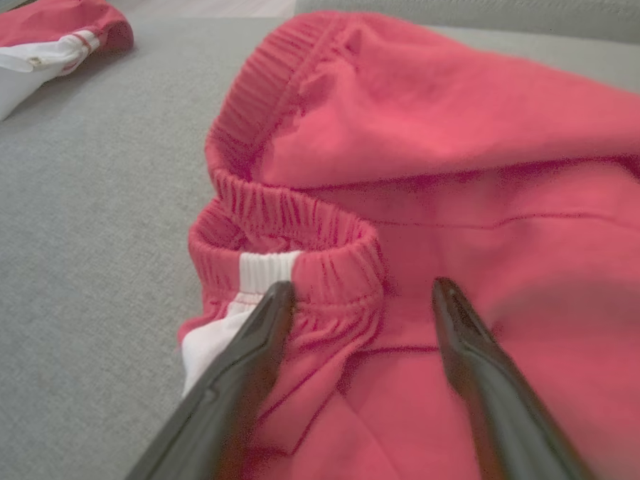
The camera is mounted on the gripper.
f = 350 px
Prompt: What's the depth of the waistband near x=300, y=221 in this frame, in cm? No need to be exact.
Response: 11

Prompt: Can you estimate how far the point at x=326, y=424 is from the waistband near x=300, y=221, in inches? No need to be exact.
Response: 2

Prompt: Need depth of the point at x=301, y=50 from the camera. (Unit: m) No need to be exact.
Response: 0.11

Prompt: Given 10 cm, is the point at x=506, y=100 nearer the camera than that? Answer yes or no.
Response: yes

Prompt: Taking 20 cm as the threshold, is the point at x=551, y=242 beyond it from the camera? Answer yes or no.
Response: no

